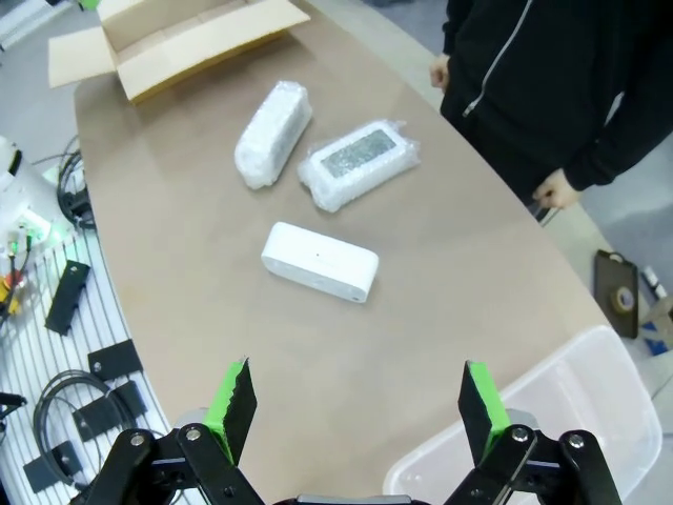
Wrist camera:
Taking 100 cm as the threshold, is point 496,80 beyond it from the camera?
no
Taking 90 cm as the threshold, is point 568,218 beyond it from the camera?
yes
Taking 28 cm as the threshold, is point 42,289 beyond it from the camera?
yes
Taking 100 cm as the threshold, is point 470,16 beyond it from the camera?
no
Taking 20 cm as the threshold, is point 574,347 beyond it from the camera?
yes
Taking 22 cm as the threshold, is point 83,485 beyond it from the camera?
yes
